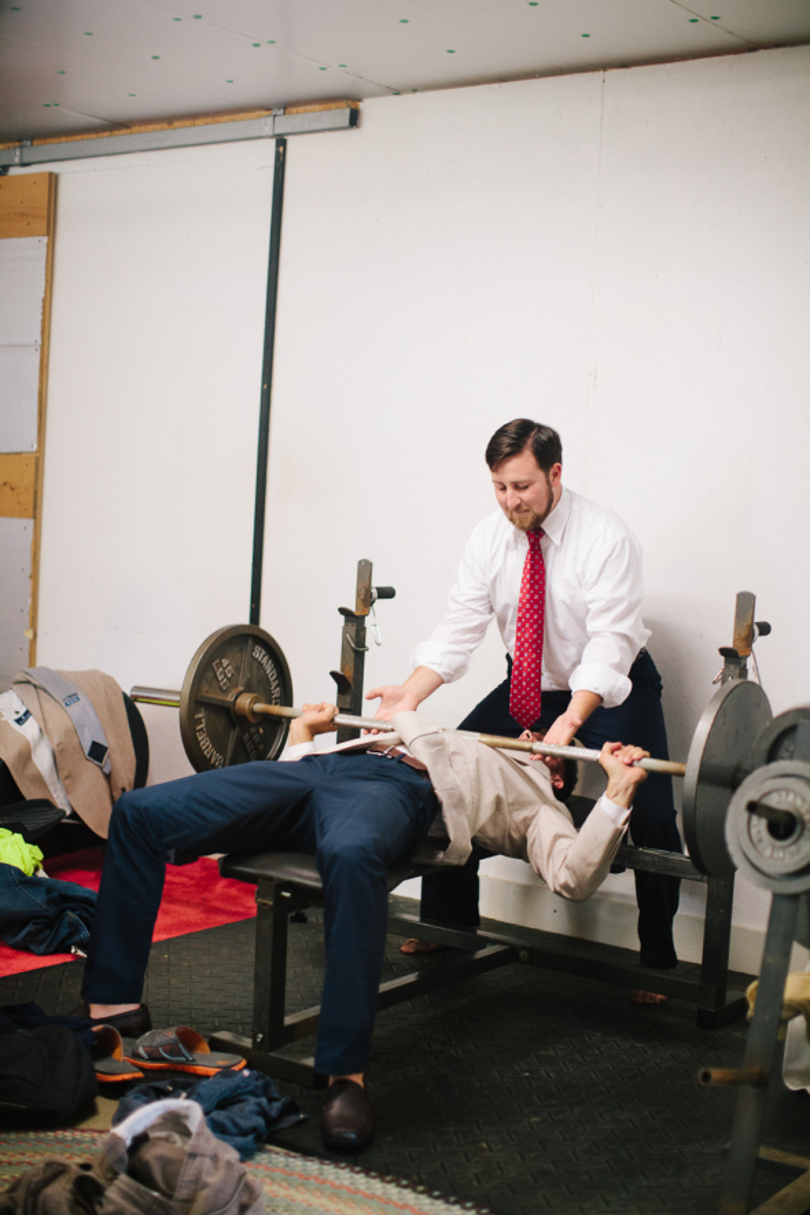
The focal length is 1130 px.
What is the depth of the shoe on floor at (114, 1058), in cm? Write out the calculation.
Edges: (109, 1025), (109, 1084)
Real size ≈ 13.0 cm
Apparent size = 1084 − 1025 = 59 px
Distance = focal length × real size ÷ apparent size = 1130 × 13.0 ÷ 59 = 249.0 cm
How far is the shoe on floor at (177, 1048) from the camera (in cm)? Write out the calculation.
Edges: (123, 1047), (245, 1060)
Real size ≈ 27.7 cm
Apparent size = √((245 − 123)² + (1060 − 1047)²) = 123 px
Distance = focal length × real size ÷ apparent size = 1130 × 27.7 ÷ 123 = 254.5 cm
